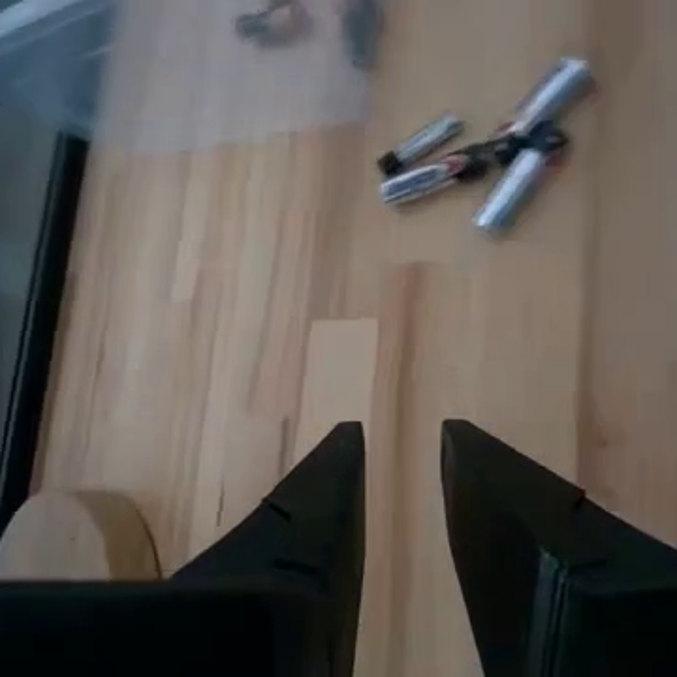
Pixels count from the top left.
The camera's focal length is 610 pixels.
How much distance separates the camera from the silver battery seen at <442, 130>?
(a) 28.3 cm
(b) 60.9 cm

a

